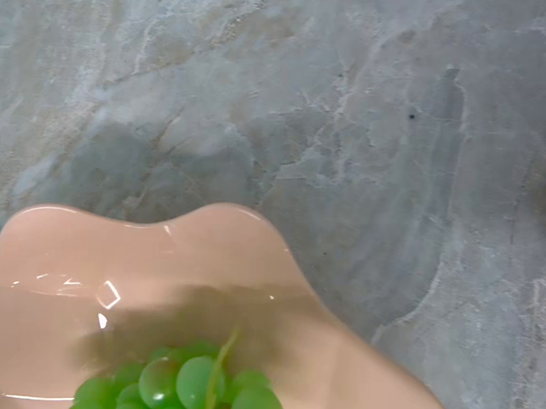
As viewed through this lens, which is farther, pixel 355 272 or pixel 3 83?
pixel 3 83

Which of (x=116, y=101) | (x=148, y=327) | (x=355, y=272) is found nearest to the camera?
(x=148, y=327)

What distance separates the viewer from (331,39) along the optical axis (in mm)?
244

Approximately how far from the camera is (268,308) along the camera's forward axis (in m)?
0.164

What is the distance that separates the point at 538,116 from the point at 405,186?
3.07 inches

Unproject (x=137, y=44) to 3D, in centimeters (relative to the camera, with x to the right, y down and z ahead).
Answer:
(-9.1, -10.0, 24.4)

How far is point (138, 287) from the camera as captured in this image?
0.575 feet

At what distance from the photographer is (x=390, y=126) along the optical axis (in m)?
0.231

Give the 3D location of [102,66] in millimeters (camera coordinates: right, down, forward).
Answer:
(-115, -87, 240)

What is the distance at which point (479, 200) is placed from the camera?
0.222 metres

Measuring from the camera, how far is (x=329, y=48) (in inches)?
9.55

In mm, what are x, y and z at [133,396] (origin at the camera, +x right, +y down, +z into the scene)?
(-58, 75, 143)

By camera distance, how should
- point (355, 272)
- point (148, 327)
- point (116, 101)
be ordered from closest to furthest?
1. point (148, 327)
2. point (355, 272)
3. point (116, 101)

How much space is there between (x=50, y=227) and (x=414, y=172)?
0.191 metres

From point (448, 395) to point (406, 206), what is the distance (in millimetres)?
93

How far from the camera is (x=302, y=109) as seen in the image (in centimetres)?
23.3

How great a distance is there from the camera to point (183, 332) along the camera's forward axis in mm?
182

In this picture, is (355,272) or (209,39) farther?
(209,39)

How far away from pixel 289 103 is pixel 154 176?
92mm

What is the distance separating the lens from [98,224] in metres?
0.157

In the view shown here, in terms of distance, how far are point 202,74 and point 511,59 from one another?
17.6cm
